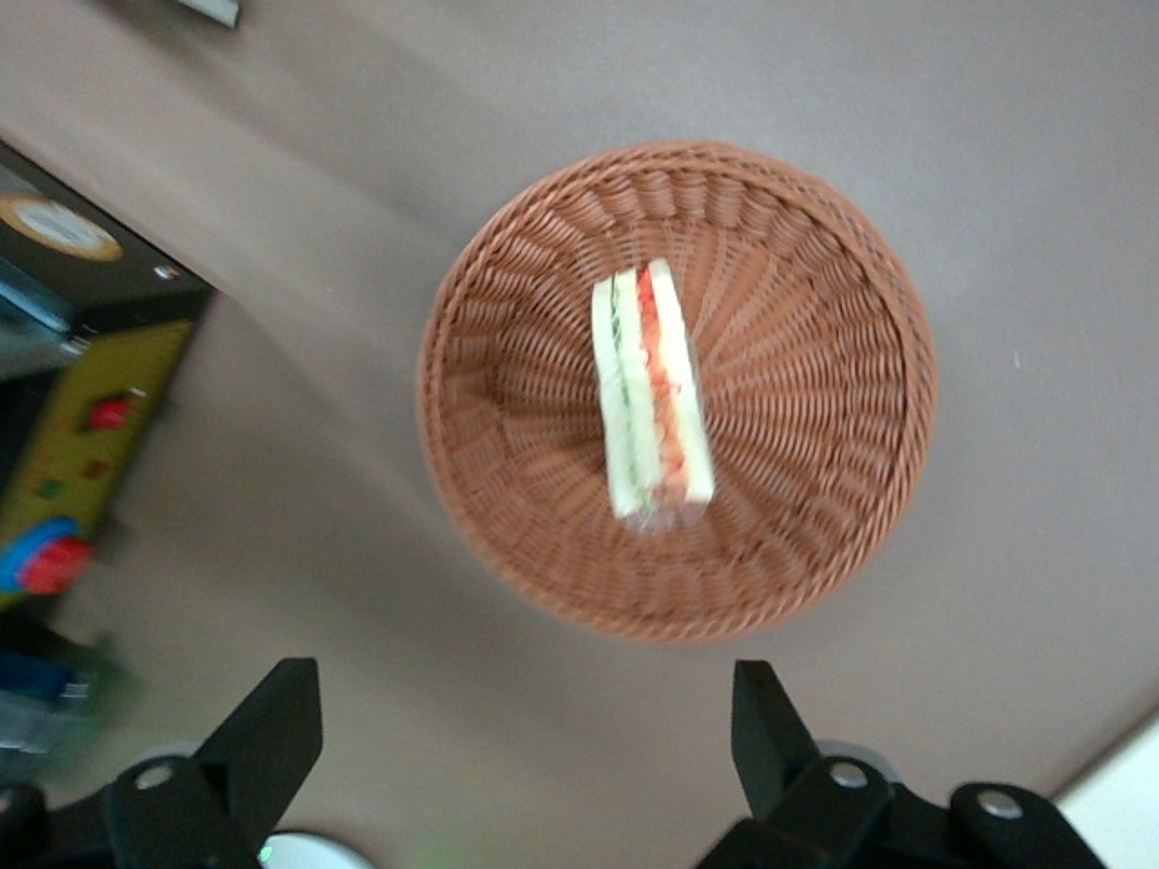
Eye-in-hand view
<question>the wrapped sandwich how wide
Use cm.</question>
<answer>5.1 cm.</answer>
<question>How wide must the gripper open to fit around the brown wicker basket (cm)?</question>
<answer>29.0 cm.</answer>
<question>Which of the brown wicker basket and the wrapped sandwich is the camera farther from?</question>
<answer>The brown wicker basket.</answer>
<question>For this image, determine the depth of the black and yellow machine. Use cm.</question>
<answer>36.9 cm.</answer>
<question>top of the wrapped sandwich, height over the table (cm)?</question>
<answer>12.7 cm.</answer>
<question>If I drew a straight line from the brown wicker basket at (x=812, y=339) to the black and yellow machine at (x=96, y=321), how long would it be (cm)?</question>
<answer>39.9 cm.</answer>
